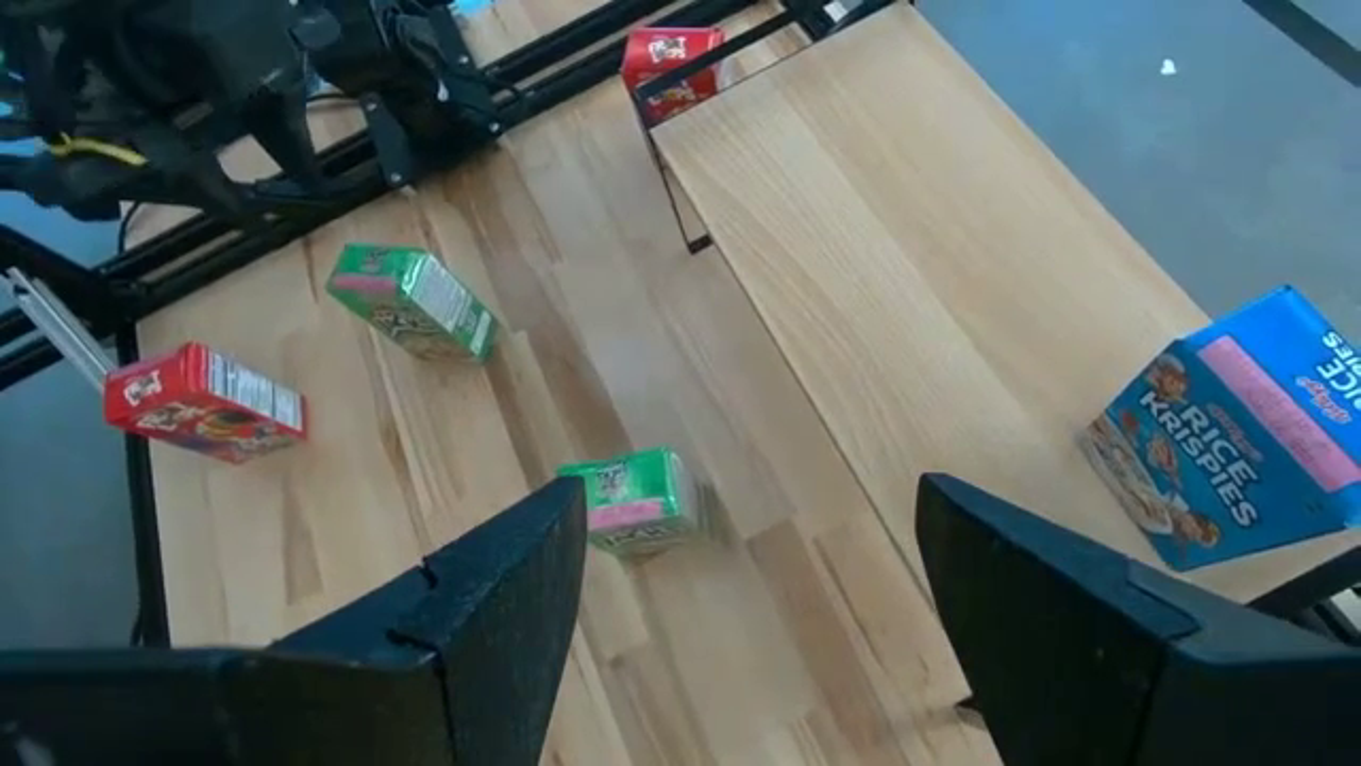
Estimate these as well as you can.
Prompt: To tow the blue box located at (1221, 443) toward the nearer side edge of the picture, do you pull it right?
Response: yes

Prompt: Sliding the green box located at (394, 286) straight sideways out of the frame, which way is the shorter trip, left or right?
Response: left

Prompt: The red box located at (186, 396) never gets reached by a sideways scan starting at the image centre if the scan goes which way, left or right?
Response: right

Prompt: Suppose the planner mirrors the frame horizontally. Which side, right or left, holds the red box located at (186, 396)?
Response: right

